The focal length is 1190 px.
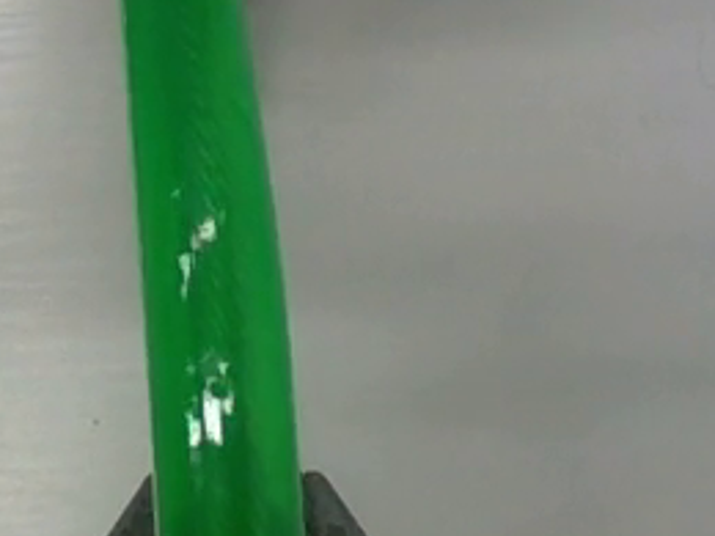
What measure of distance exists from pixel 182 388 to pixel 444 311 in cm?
17.3

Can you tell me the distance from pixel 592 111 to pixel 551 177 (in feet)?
0.060

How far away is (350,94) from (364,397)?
70 mm

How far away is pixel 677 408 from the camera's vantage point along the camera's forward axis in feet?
0.954

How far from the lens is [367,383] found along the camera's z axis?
27.9 cm

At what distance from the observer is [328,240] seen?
0.912 ft

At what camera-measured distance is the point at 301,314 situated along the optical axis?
0.277 metres

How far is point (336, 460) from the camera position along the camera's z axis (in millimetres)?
278

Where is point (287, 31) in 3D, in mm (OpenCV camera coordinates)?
(-17, -54, 277)

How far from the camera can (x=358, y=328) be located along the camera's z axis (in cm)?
27.9

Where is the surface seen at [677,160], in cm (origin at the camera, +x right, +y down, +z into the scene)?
(7.5, -2.5, 29.1)

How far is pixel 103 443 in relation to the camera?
0.884ft

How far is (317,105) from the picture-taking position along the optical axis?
27.8 centimetres

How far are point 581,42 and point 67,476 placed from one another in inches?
6.18

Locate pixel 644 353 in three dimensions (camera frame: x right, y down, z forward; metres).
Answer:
(0.068, 0.021, 0.290)

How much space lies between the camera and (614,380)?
0.288 metres

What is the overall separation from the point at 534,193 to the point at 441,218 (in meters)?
0.023
